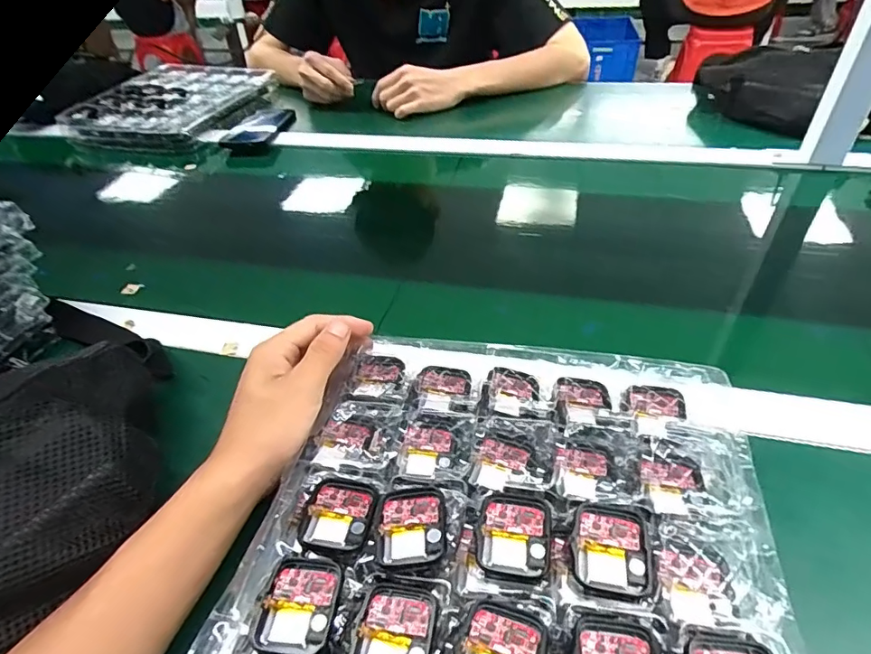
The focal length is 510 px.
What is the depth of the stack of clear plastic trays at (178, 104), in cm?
92.1
